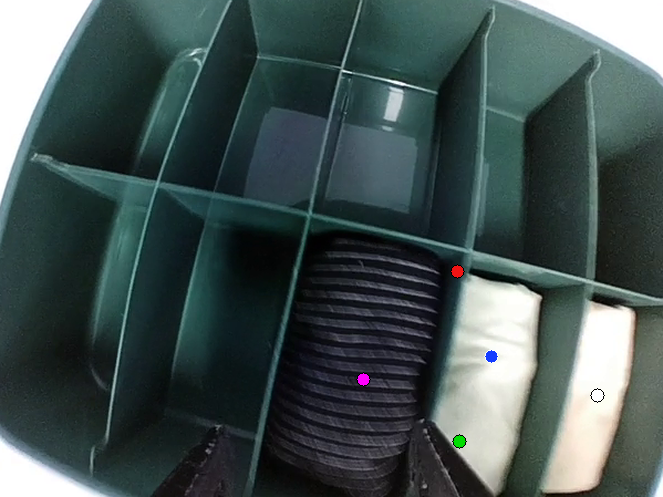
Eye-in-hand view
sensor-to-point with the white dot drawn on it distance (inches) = 5.5
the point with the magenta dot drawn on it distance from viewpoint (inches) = 5.0
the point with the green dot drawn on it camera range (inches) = 5.7
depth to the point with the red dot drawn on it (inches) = 5.4
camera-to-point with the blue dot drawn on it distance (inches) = 5.9
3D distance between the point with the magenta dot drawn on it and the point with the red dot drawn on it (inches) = 2.0
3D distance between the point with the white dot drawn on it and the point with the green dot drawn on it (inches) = 2.8
